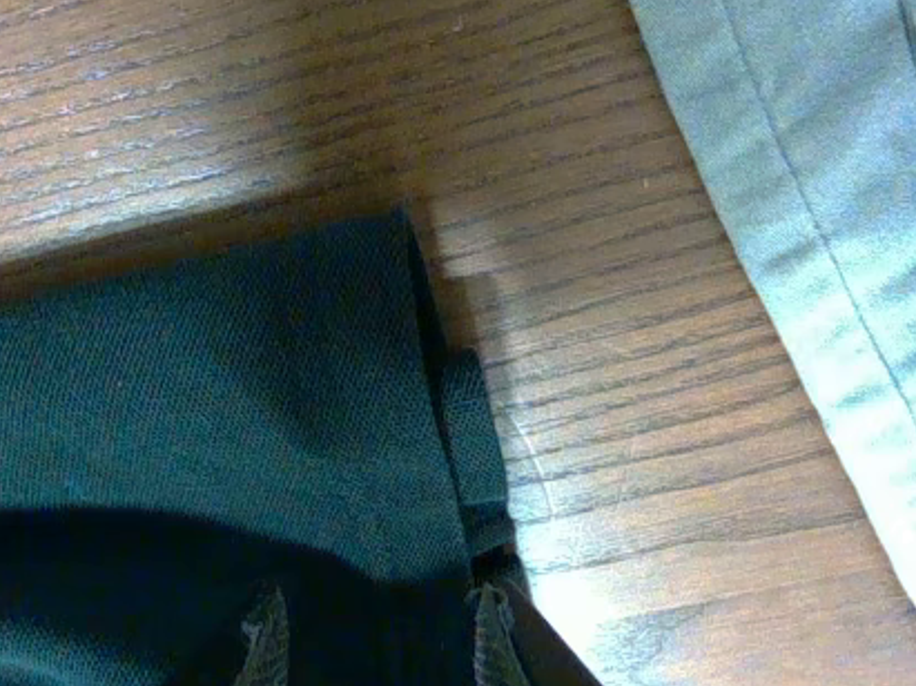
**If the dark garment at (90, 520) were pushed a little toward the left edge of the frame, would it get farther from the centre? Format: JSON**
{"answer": "yes"}

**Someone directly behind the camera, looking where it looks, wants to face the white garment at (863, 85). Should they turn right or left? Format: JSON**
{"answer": "right"}

